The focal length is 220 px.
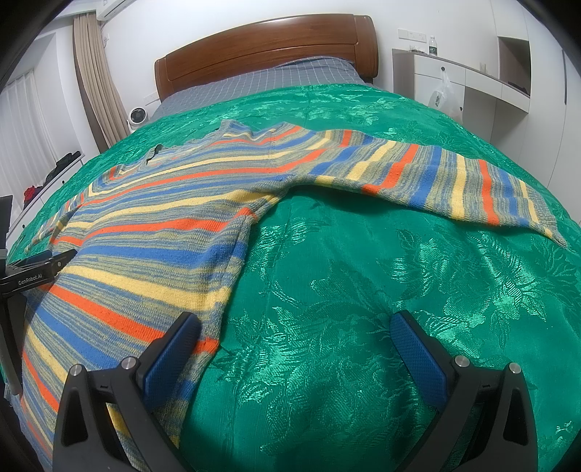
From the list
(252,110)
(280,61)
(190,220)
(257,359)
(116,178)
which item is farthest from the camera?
(280,61)

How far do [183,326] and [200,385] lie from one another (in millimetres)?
29

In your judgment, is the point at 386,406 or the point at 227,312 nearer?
the point at 386,406

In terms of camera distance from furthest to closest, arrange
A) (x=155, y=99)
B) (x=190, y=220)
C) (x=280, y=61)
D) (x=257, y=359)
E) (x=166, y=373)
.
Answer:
(x=155, y=99) > (x=280, y=61) > (x=190, y=220) > (x=257, y=359) > (x=166, y=373)

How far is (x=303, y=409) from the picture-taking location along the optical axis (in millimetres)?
74

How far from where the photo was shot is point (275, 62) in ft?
3.777

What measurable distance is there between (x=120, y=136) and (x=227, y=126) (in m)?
2.341

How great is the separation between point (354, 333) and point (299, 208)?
8.7 cm

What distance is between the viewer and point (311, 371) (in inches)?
3.35

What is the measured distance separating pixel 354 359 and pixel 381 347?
1.4 centimetres

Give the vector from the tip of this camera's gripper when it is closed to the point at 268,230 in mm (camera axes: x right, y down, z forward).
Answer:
(-17, -49, 8)

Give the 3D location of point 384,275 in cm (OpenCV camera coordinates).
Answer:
(4.7, 1.3, 11.0)

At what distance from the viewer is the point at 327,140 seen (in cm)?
22.5

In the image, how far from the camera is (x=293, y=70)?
1069 millimetres

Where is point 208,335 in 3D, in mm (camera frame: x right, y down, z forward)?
(-42, 42, 98)

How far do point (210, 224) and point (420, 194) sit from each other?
14.7cm

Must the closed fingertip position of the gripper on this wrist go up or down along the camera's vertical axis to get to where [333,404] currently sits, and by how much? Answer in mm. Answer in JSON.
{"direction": "down", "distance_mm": 27}

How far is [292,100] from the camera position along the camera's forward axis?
1.600 ft

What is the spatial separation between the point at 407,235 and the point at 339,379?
91 millimetres

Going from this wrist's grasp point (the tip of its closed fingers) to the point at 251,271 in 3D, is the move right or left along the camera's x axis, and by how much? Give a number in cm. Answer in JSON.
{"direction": "left", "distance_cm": 2.5}

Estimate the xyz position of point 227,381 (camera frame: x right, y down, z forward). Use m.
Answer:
(-0.030, 0.059, 0.084)

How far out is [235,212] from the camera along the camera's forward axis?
0.142 meters

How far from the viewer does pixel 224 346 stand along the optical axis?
0.317ft

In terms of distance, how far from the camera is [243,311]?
0.108 metres

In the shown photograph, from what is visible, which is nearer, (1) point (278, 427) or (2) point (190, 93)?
(1) point (278, 427)

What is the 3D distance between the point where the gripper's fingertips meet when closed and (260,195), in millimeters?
84

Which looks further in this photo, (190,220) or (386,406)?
(190,220)
